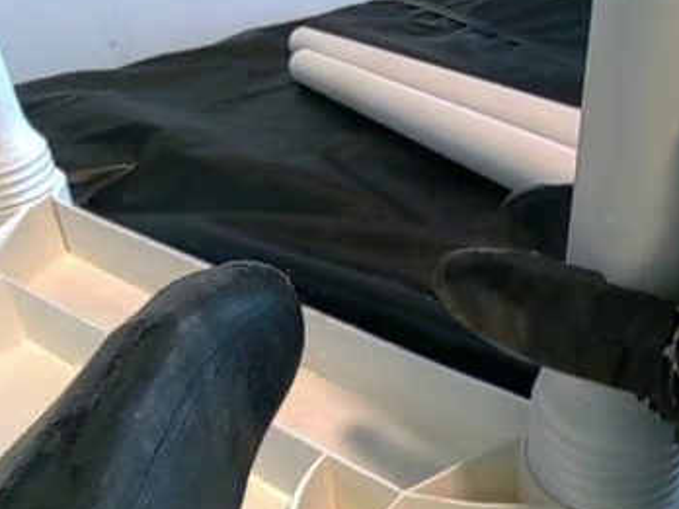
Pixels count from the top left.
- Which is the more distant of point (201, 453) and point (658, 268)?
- point (658, 268)
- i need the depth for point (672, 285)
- 7.0 inches
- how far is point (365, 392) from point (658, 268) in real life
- 5.2 inches
